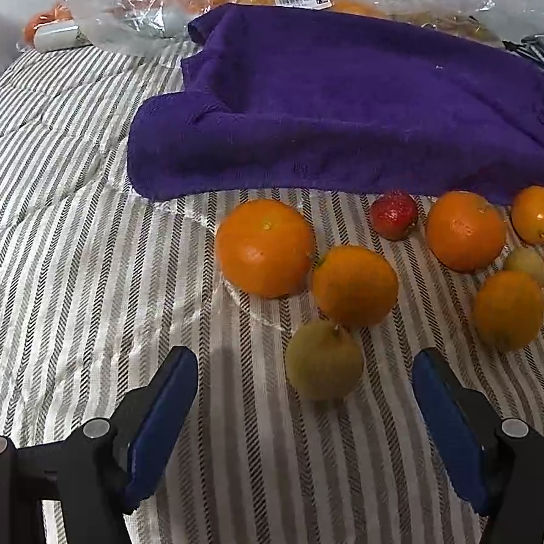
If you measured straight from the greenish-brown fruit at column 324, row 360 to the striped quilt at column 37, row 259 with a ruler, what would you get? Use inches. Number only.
5.5
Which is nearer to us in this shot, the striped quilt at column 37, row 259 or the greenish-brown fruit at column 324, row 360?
greenish-brown fruit
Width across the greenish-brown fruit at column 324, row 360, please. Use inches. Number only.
1.0
